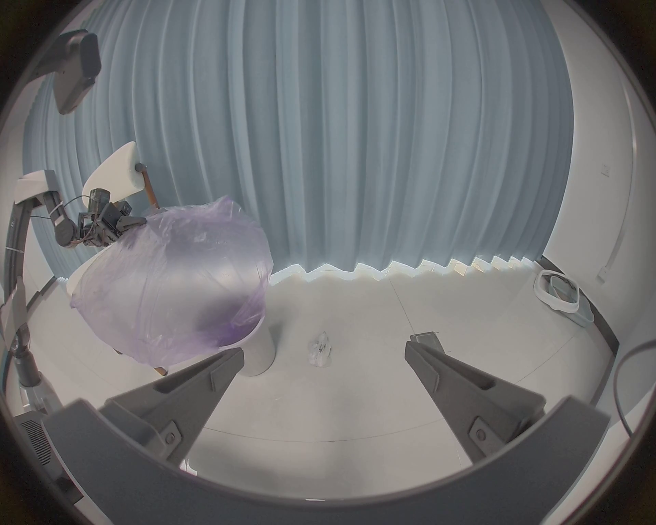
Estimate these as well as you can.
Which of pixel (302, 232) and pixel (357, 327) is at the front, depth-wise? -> Should be pixel (357, 327).
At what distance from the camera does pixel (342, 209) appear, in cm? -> It's about 76.6 cm away.
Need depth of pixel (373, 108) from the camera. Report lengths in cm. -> Somewhere near 52.7 cm.
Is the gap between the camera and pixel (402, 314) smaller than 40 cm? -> no
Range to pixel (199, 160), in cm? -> I'd say 57.6 cm.
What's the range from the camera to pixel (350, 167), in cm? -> It's roughly 64.5 cm from the lens.
